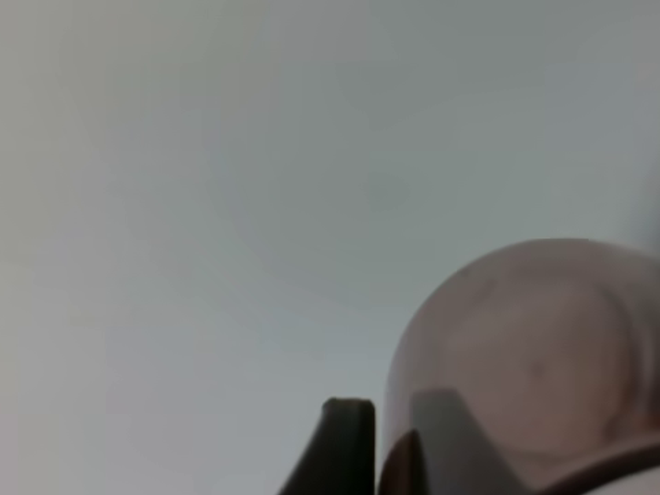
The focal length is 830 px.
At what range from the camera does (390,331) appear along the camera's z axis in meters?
0.267

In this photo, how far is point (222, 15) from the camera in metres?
0.257

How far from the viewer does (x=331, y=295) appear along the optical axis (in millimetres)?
266

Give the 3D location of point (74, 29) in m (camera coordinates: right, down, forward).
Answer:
(-0.078, -0.067, 0.259)

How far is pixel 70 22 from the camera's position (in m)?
0.259

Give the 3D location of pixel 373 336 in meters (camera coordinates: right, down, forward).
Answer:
(0.014, 0.029, 0.268)

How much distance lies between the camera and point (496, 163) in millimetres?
258

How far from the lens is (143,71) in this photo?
26.0cm

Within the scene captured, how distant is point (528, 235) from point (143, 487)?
0.148 meters

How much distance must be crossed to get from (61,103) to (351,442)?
0.193 meters

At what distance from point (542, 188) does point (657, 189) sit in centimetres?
3.6

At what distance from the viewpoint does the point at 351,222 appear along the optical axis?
0.263 metres

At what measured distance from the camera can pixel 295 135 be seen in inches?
10.25

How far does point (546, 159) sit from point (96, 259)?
0.145 metres
